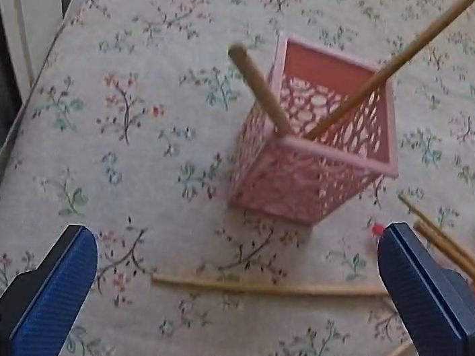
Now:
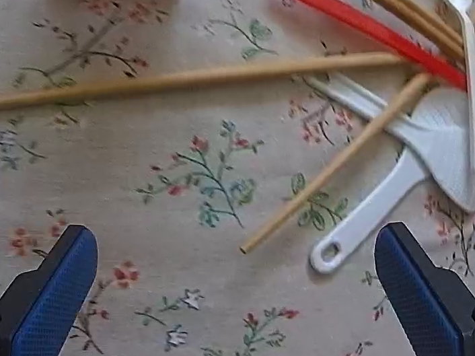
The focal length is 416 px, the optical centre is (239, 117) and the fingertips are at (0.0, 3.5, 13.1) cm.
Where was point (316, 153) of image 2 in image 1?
[380, 346]
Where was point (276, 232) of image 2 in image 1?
out of view
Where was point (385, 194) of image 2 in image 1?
out of view
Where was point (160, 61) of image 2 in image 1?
[295, 275]
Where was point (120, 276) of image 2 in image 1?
out of view
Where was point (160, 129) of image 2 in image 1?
[288, 319]
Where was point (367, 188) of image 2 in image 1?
out of view
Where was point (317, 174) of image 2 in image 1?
out of view
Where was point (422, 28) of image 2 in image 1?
[464, 266]
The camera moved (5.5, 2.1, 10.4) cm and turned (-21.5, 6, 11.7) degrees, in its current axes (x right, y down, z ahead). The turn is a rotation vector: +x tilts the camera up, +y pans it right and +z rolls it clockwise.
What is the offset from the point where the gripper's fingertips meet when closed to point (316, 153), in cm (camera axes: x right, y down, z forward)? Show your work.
Same point in image 1: (380, 346)
Lens distortion: too large to triangulate
Depth ≈ 19.5 cm
Right of the camera = (x - centre x) * depth / focal length = (316 - 239) * 19.5 / 416 = 3.6 cm
Down from the camera = (y - centre y) * depth / focal length = (153 - 117) * 19.5 / 416 = 1.7 cm
From the fingertips = (right, down, depth) - fingertips = (3.6, 1.7, 19.5) - (0.0, 3.5, 13.1) = (3.6, -1.8, 6.4) cm
Would closing now pinch that exact spot? no
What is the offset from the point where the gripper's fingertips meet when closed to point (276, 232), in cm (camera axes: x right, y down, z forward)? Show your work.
Same point in image 1: out of view, so can't triangulate
Depth ≈ 17.9 cm
Right of the camera ≈ 1.6 cm
Down from the camera ≈ 5.1 cm
From the fingertips = (right, down, depth) - fingertips = (1.6, 5.1, 17.9) - (0.0, 3.5, 13.1) = (1.6, 1.6, 4.8) cm
Would closing now pinch that exact spot? no
